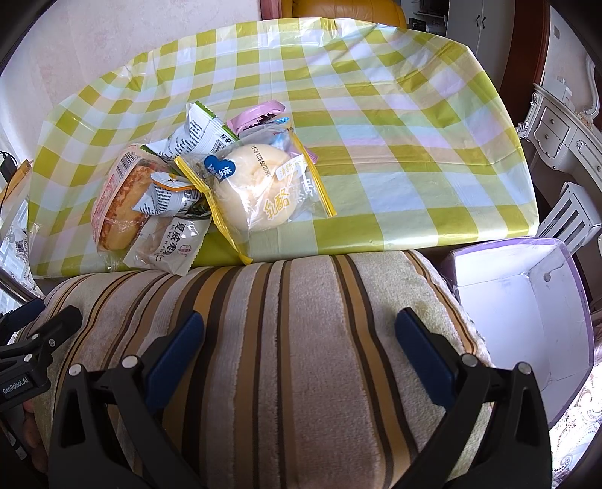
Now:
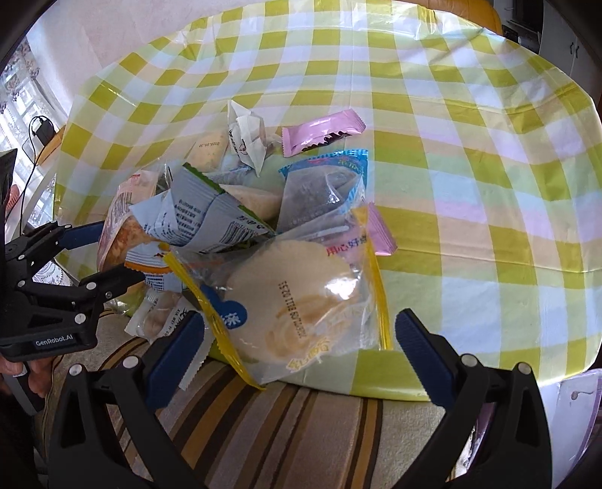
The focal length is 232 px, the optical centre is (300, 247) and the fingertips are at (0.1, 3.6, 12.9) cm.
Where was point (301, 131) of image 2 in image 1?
[241, 118]
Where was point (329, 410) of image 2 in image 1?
[306, 265]
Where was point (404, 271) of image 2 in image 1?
[329, 175]
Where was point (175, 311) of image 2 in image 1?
[170, 227]
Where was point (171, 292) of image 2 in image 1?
[165, 216]
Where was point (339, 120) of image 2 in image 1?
[266, 106]
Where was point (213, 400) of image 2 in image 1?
[209, 277]
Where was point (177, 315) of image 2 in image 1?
[172, 229]
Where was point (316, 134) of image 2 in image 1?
[252, 118]
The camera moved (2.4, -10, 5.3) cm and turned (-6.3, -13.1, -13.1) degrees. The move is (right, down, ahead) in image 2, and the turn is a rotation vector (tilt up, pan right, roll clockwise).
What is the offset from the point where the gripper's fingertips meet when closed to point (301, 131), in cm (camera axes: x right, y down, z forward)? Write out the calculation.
Match in image 1: (241, 118)
Lens distortion: too large to triangulate
Depth: about 21.0 cm
Right of the camera: about 0.2 cm
Down from the camera: about -11.5 cm
From the fingertips = (right, down, depth) - fingertips = (0.2, -11.5, 21.0) - (0.1, 3.6, 12.9) = (0.1, -15.1, 8.1) cm
Would closing now pinch that exact spot? no
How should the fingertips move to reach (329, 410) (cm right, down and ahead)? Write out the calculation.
Match in image 1: (306, 265)
Lens distortion: too large to triangulate
Depth: about 11.2 cm
Right of the camera: about 1.7 cm
Down from the camera: about 9.7 cm
From the fingertips = (right, down, depth) - fingertips = (1.7, 9.7, 11.2) - (0.1, 3.6, 12.9) = (1.6, 6.1, -1.7) cm
Would closing now pinch that exact spot? no
